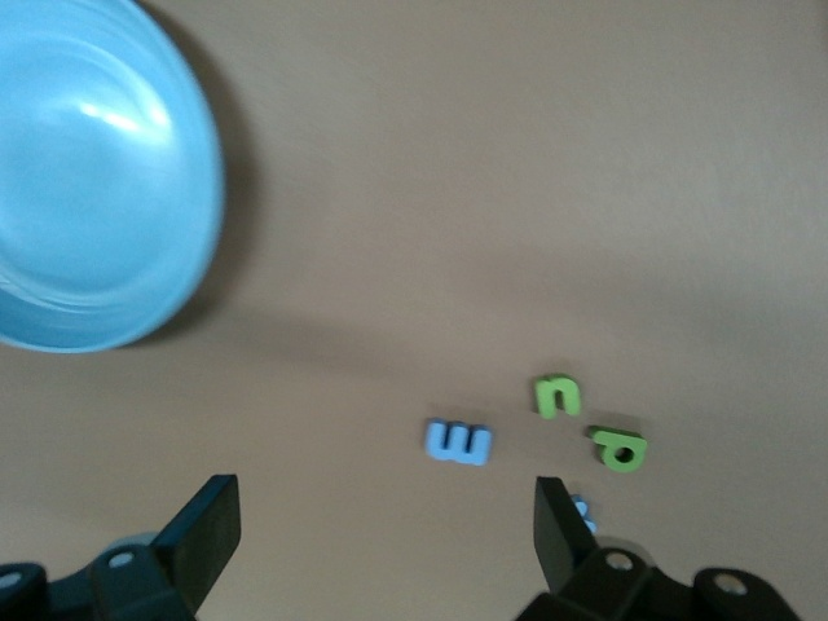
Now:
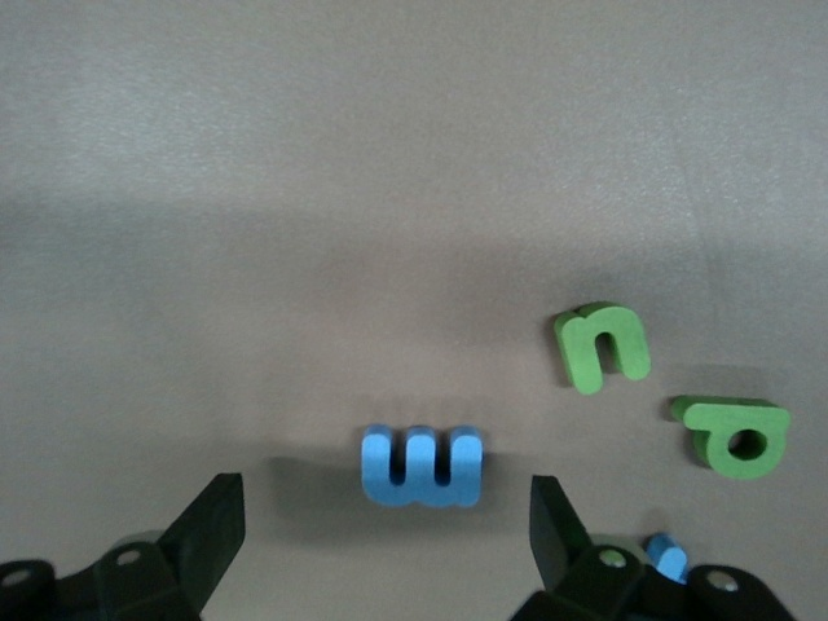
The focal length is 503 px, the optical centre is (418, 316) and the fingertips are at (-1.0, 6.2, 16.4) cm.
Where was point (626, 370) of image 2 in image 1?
[568, 410]
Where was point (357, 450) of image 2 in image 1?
[425, 429]
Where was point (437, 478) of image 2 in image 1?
[465, 448]
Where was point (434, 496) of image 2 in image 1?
[462, 457]
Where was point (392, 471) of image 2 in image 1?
[442, 442]
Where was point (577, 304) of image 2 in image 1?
[546, 372]
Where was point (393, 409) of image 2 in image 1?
[447, 411]
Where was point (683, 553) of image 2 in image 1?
[585, 505]
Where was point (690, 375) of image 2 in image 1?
[600, 416]
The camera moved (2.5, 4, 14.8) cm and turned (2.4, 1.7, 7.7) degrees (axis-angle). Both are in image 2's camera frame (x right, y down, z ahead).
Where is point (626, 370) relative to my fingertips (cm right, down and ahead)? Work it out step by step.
Match in image 1: (568, 410)
Lens distortion: small
Without the rotation = (568, 410) rotated by (-2.4, -1.7, -7.7) degrees = (566, 411)
Parallax in x = 566 - 626 = -60 px
Pixels from centre = 566 - 418 = 148 px
Depth = (focal length · move right - pixels from centre · move ahead) / parallax = (503 · 2.5 - 148 · 14.8) / (-60) = (1257.5 - 2190.4) / (-60) = -932.9 / (-60) = 15.5 cm
Right of the camera = (x - centre x) · depth / focal length = (626 - 418) · 15.5 / 503 = 6.4 cm
Down from the camera = (y - centre y) · depth / focal length = (370 - 316) · 15.5 / 503 = 1.7 cm
Offset = (right, down, depth) - fingertips = (6.4, 1.7, 15.5) - (-1.0, 6.2, 16.4) = (7.4, -4.5, -0.9) cm
Between the fingers? no
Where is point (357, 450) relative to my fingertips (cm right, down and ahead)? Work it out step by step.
Match in image 1: (425, 429)
Lens distortion: small
Without the rotation = (425, 429) rotated by (-2.4, -1.7, -7.7) degrees = (427, 450)
Parallax in x = 427 - 357 = 70 px
Pixels from centre = 427 - 418 = 9 px
Depth = (focal length · move right - pixels from centre · move ahead) / parallax = (503 · 2.5 - 9 · 14.8) / 70 = (1257.5 - 133.2) / 70 = 1124.3 / 70 = 16.1 cm
Right of the camera = (x - centre x) · depth / focal length = (357 - 418) · 16.1 / 503 = -2.0 cm
Down from the camera = (y - centre y) · depth / focal length = (450 - 316) · 16.1 / 503 = 4.3 cm
Offset = (right, down, depth) - fingertips = (-2.0, 4.3, 16.1) - (-1.0, 6.2, 16.4) = (-1.0, -1.9, -0.3) cm
Between the fingers? no
